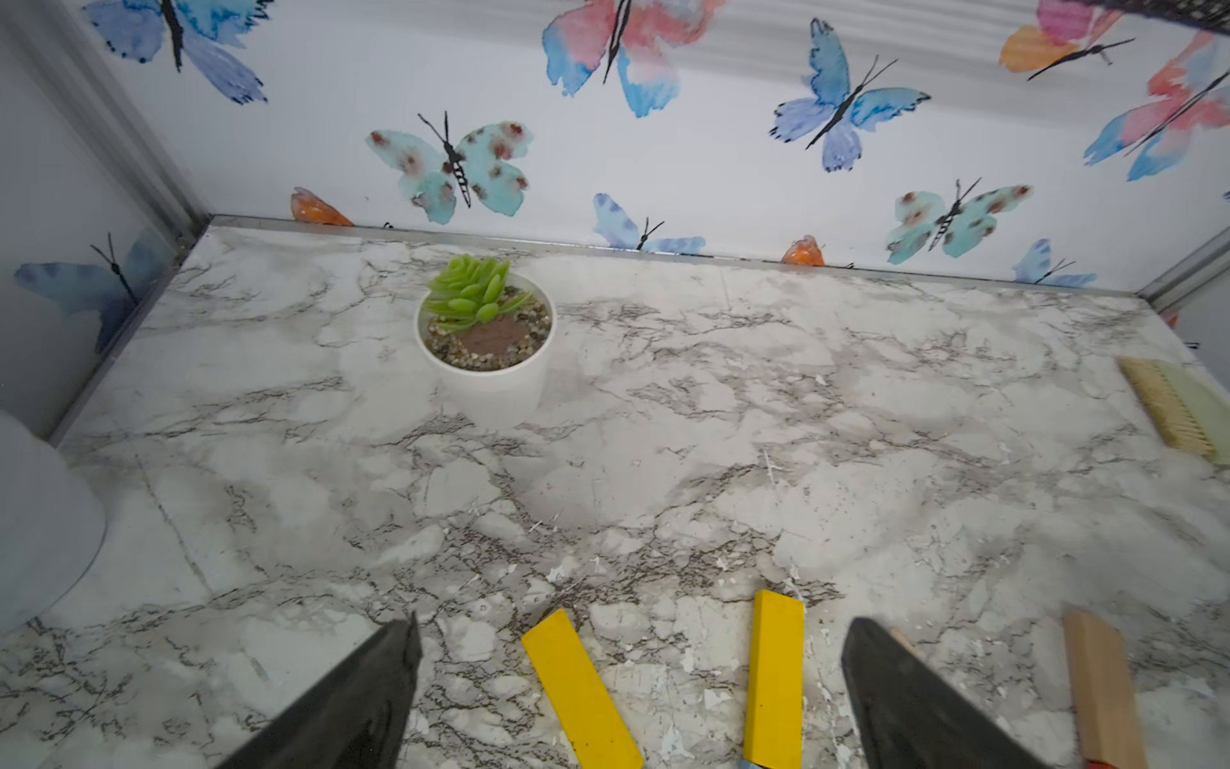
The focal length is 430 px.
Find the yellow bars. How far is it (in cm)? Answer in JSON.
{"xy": [578, 693], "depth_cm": 24.8}
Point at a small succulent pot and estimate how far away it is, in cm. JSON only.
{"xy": [490, 339], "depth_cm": 28.1}
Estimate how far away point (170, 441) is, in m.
0.301
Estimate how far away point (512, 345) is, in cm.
28.4
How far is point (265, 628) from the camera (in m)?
0.254
